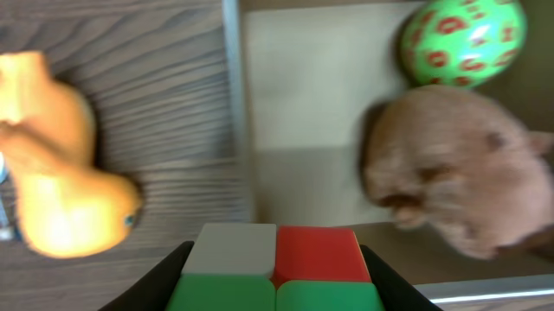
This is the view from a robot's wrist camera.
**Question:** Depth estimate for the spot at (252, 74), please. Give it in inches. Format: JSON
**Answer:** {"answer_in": 8.7}

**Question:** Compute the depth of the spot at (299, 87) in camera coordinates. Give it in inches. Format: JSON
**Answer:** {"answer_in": 8.8}

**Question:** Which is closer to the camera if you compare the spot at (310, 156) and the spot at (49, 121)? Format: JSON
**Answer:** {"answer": "spot at (49, 121)"}

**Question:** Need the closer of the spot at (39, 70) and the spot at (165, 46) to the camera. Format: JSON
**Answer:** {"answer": "spot at (39, 70)"}

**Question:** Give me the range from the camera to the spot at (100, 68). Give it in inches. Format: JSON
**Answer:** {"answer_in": 8.7}

